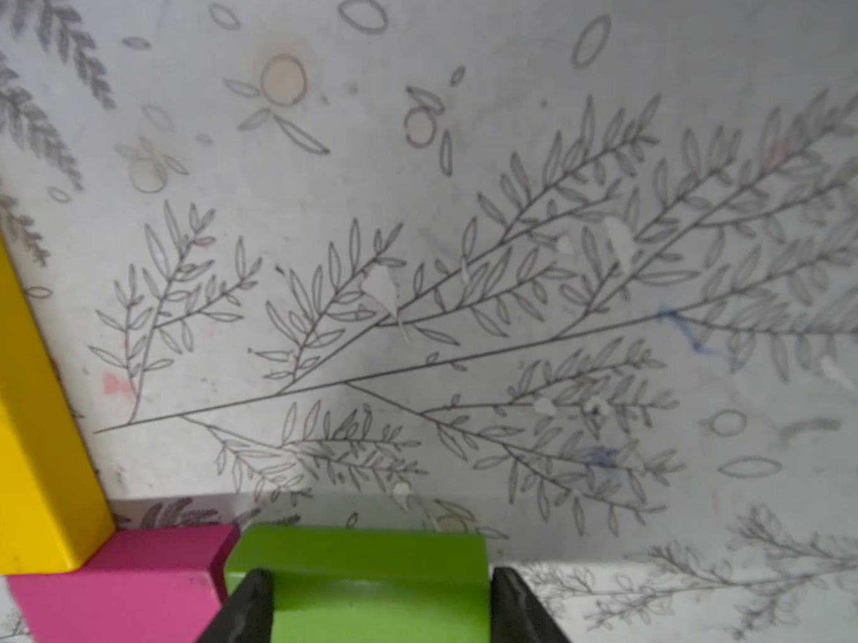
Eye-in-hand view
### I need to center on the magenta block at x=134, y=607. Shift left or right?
Left.

